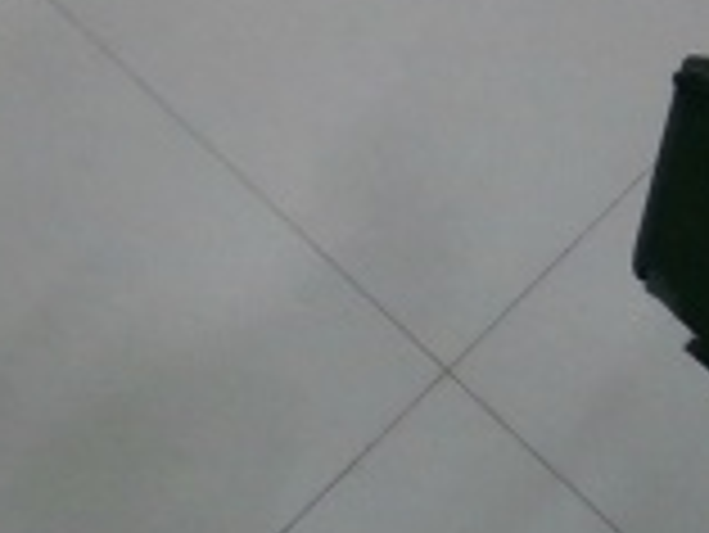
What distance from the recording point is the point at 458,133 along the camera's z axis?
16.0 centimetres

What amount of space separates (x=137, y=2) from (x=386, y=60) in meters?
0.042

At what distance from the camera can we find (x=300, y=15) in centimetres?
16.5

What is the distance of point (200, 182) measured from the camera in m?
0.146

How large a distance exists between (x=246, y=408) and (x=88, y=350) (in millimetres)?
23

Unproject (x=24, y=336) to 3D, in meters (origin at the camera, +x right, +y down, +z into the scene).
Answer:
(-0.045, 0.010, 0.129)

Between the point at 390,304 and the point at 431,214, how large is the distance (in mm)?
17

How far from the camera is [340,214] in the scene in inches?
5.87

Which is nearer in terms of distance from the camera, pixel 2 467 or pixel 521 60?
pixel 2 467

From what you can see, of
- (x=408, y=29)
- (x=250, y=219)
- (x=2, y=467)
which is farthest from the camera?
(x=408, y=29)

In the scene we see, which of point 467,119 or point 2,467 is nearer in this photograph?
point 2,467

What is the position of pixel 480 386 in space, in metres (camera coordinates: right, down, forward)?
(0.016, 0.016, 0.142)

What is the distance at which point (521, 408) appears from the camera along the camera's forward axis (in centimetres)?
14.2

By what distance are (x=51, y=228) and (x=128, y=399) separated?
0.028 metres

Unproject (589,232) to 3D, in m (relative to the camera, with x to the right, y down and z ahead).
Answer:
(0.034, -0.005, 0.157)

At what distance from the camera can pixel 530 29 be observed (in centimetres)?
17.3

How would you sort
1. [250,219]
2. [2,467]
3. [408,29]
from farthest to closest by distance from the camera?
[408,29], [250,219], [2,467]

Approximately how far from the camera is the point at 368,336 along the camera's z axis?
0.141m

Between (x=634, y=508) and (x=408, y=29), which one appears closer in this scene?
(x=634, y=508)

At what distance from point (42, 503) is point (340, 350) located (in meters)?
0.045

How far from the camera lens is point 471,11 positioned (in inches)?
6.80

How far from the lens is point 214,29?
160 millimetres

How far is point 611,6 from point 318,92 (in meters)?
0.057
